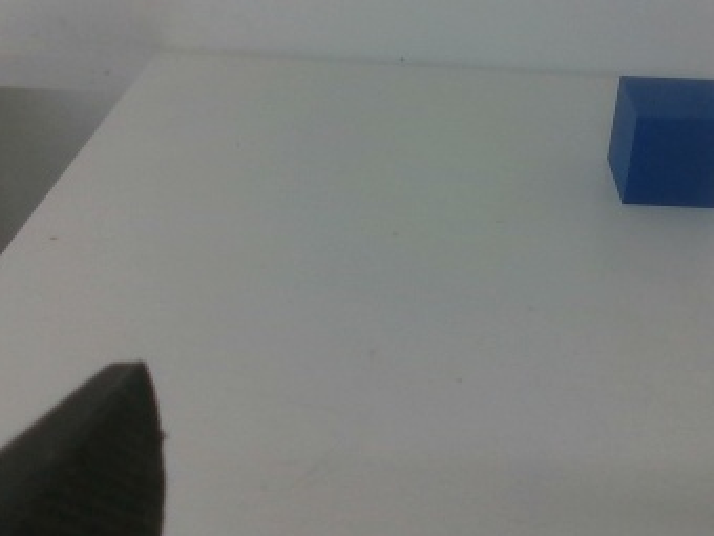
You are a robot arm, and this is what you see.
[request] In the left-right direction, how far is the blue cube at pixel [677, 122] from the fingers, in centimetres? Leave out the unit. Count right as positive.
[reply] 11.8
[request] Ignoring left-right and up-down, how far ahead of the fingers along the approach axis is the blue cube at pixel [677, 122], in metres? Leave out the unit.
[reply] 0.338
